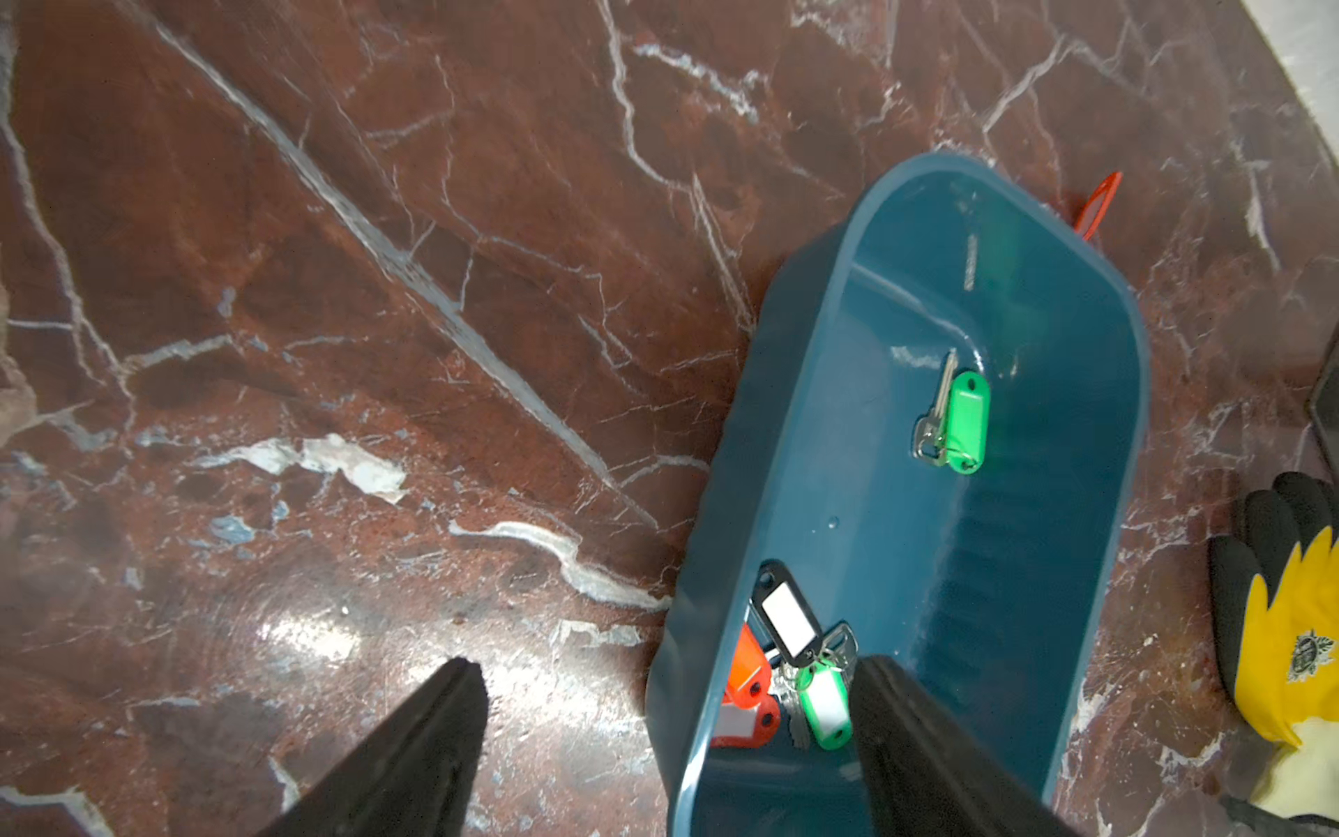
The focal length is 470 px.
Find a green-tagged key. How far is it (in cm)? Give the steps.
Position in the image: (969, 393)
Edge pixels: (960, 472), (972, 371)
Span in the image = sqrt((972 - 960)^2 + (472 - 371)^2) = 102 px
True span: about 4.9 cm
Depth = focal length * true span / span in the image = 470 * 4.9 / 102 = 22.6 cm
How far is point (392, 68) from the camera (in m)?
0.151
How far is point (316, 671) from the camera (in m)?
0.153
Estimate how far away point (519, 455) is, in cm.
17.1
